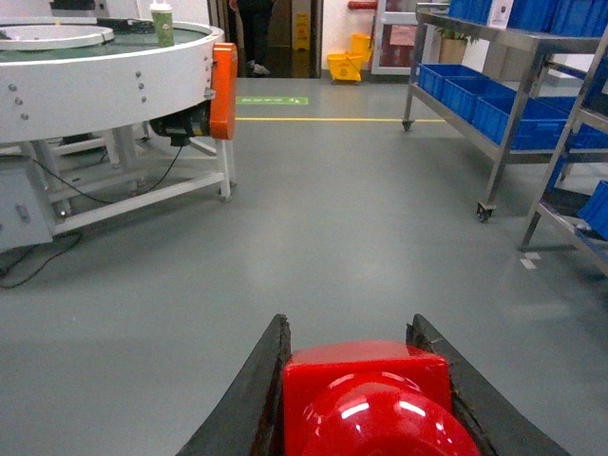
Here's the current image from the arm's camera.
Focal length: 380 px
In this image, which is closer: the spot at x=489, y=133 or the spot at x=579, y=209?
the spot at x=579, y=209
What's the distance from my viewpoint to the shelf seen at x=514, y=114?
about 174 cm
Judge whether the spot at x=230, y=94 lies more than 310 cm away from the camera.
no
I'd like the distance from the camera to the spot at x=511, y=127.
about 177 cm
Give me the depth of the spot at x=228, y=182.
about 213 cm
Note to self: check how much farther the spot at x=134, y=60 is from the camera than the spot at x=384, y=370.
about 128 cm
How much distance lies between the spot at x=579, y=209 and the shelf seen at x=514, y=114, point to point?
about 53 cm
